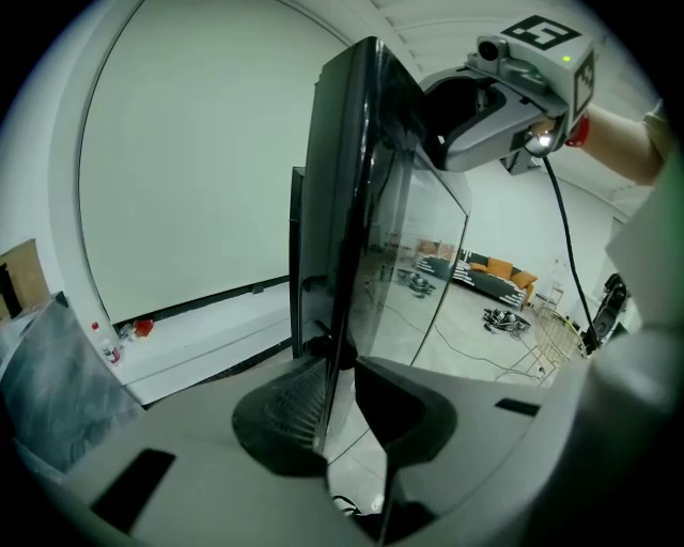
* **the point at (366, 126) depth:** 6.4 centimeters.
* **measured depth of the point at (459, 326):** 156.5 centimeters.
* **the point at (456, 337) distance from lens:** 140.1 centimeters.
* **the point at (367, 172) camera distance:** 7.1 centimeters.
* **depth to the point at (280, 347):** 106.7 centimeters.
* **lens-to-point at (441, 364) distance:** 108.8 centimeters.
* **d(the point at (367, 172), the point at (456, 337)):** 191.4 centimeters.
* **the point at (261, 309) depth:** 92.1 centimeters.
